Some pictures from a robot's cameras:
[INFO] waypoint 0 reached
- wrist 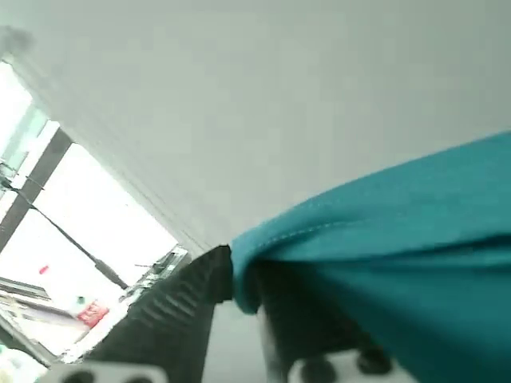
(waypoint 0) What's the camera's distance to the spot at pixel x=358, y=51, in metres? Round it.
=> 0.47 m
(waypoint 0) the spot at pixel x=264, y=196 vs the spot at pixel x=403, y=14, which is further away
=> the spot at pixel x=264, y=196
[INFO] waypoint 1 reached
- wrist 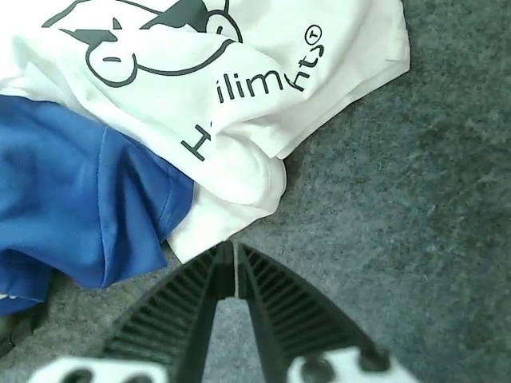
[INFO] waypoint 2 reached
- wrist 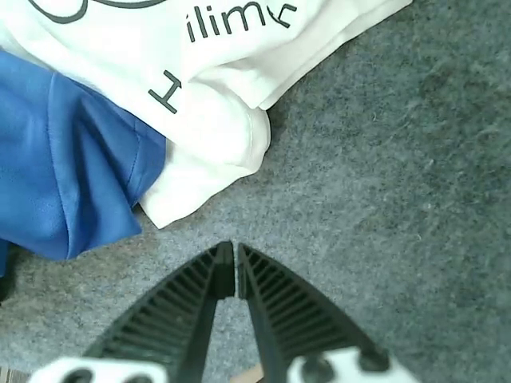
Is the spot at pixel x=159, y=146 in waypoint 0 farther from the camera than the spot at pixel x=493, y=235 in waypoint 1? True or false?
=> true
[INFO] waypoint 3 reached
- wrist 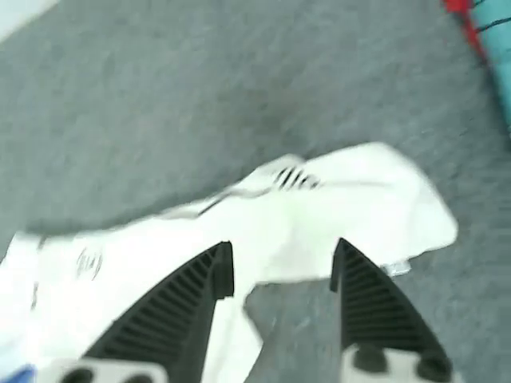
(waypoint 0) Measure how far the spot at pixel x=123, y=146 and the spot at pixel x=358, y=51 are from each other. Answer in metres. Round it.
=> 0.41 m
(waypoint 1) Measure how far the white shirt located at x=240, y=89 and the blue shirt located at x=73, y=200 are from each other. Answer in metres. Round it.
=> 0.11 m
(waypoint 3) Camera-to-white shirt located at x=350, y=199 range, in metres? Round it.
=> 0.28 m
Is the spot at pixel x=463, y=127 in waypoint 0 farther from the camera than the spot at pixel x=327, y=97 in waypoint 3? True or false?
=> true
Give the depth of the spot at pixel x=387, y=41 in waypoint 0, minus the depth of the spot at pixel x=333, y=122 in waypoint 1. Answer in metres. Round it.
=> 0.22 m
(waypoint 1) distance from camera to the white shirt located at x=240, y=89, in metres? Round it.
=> 0.20 m
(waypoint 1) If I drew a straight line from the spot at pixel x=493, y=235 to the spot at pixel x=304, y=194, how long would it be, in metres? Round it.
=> 0.13 m
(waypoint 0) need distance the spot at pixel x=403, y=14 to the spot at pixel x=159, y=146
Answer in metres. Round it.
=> 0.40 m
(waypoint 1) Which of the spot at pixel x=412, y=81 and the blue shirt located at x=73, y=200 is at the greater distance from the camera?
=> the spot at pixel x=412, y=81
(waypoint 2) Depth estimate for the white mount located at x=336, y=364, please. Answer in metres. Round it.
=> 0.07 m
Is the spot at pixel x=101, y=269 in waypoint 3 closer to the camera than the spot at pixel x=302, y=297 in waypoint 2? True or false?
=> false
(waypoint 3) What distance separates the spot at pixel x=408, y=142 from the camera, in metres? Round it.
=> 0.31 m
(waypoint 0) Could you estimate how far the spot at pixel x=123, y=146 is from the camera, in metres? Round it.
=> 0.62 m
